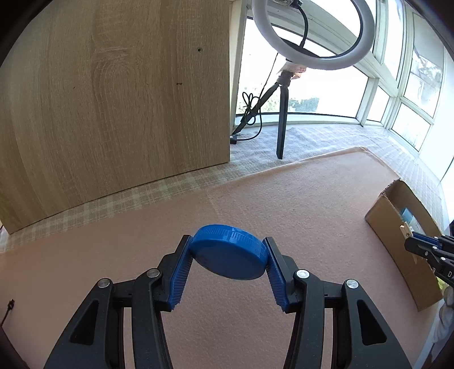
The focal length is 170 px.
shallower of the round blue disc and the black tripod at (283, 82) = The round blue disc
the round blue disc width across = 0.044 m
